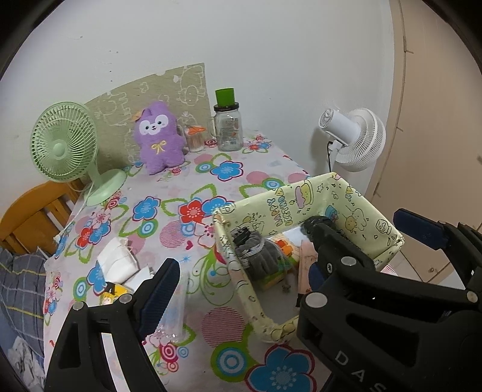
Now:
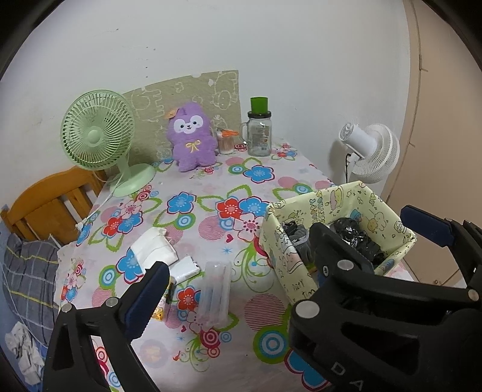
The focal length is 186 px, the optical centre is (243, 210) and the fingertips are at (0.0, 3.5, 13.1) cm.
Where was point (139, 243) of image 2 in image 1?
[104, 254]
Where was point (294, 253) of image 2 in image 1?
[236, 269]
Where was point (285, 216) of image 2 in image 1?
[238, 221]
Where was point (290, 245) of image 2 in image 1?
[232, 259]
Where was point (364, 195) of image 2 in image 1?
[339, 189]
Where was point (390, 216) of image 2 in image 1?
[371, 213]
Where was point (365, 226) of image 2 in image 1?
[342, 224]
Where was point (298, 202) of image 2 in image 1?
[251, 204]
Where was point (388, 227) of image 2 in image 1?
[368, 227]
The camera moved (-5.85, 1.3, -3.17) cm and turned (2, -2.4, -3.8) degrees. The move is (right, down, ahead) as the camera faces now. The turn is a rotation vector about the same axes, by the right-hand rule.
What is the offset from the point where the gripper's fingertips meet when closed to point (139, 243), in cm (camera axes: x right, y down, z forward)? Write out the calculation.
In image 1: (104, 254)
Lens distortion: too large to triangulate
Depth by eye ~ 30.6 cm
Right of the camera ~ -19.3 cm
Down from the camera ~ 6.1 cm
From the fingertips = (right, down, depth) - fingertips = (-19.3, 6.1, 30.6) - (0.0, 3.5, 13.1) = (-19.3, 2.6, 17.5) cm
If I closed now, would that point be between the fingertips? no
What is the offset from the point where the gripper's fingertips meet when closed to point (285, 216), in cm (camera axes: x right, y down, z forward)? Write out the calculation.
In image 1: (238, 221)
Lens distortion: small
Corrected for the turn = (238, 221) rotated by (-2, 2.4, 3.8) degrees = (245, 227)
Parallax in x = 245 - 285 = -40 px
Pixels from centre = 245 - 243 = 2 px
Depth = (focal length * move right - pixels from centre * move ahead) / parallax = (186 * (-5.85) - 2 * (-3.17)) / (-40) = (-1088.1 - (-6.34)) / (-40) = -1081.76 / (-40) = 27.0 cm
Right of the camera ~ 6.3 cm
Down from the camera ~ 0.8 cm
From the fingertips = (right, down, depth) - fingertips = (6.3, 0.8, 27.0) - (0.0, 3.5, 13.1) = (6.3, -2.7, 13.9) cm
If I closed now, would that point be between the fingertips? no
